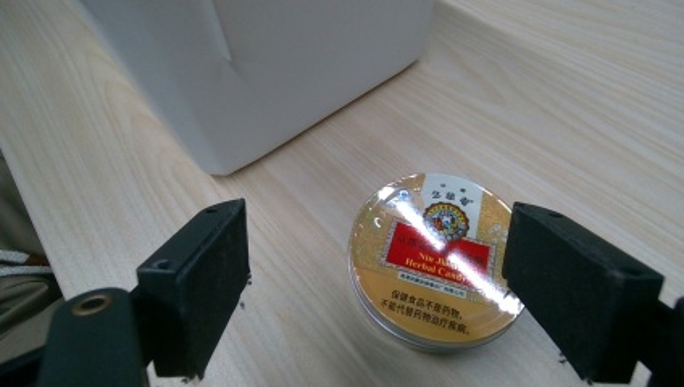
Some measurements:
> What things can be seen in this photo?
Round candy tin, white box, wood-look table, black gripper fingers
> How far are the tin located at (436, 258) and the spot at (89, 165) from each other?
0.192 m
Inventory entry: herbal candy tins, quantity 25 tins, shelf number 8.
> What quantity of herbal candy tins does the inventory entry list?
25 tins
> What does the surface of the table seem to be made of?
Light wood or wood-look laminate
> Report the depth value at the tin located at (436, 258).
0.133 m
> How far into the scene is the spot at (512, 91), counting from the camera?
0.216 m
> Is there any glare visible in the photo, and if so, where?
Yes, on the shiny round lid
